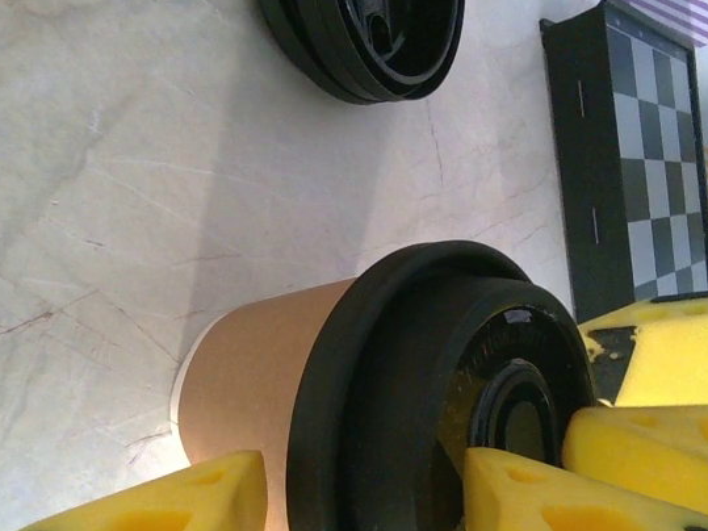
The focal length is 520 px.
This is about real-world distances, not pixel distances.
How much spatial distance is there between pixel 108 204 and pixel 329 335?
92 mm

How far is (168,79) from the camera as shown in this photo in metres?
0.167

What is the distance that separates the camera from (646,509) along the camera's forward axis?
0.215 ft

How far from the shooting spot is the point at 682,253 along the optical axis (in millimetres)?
382

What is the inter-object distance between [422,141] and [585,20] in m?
0.159

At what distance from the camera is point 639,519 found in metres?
0.064

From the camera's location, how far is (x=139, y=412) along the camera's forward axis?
6.04 inches

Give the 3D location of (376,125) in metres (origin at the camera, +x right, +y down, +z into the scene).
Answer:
(0.010, -0.062, 0.230)

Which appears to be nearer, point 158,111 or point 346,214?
point 158,111

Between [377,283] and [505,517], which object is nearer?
[505,517]

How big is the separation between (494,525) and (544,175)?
294 millimetres

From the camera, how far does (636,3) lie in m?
0.496

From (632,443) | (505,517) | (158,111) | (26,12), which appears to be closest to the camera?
(505,517)

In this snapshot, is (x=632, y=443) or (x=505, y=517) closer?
(x=505, y=517)

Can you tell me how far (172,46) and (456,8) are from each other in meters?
0.116

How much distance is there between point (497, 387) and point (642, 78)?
1.093ft

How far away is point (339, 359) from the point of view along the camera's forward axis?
93mm

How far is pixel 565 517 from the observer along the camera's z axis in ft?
0.225

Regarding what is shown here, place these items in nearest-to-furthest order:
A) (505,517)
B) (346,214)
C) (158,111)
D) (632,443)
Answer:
(505,517), (632,443), (158,111), (346,214)

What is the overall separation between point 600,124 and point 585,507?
0.994 ft

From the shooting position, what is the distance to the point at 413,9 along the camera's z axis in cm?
21.4

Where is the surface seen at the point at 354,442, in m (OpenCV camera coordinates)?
(0.000, 0.031, 0.090)

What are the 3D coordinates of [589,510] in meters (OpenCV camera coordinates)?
(0.032, 0.033, 0.068)
